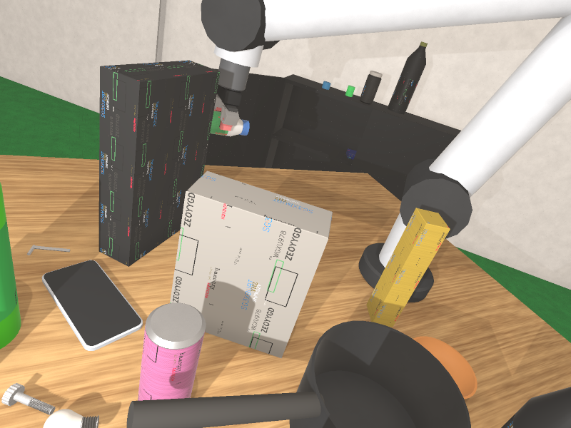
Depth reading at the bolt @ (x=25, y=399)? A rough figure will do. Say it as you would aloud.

thirty-six centimetres

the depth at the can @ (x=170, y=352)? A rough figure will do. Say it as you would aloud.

thirty-one centimetres

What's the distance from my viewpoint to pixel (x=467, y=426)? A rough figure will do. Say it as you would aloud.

thirty-six centimetres

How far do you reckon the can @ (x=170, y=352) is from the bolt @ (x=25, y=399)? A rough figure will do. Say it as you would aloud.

seventeen centimetres

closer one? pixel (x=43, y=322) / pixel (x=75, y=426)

pixel (x=75, y=426)

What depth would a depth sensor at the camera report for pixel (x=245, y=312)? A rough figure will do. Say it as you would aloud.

forty-six centimetres

